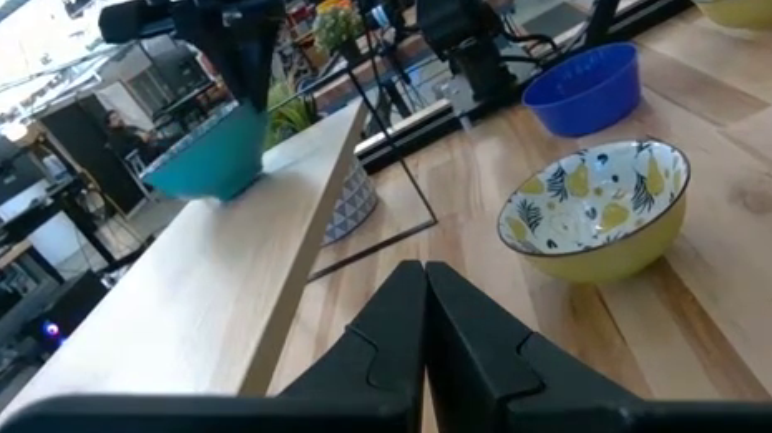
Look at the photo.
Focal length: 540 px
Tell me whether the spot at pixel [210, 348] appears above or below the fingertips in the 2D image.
below
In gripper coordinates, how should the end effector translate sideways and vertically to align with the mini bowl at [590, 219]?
right: 0.137m; down: 0.090m
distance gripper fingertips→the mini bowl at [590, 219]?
0.305m
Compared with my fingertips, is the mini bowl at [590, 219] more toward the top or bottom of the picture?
top
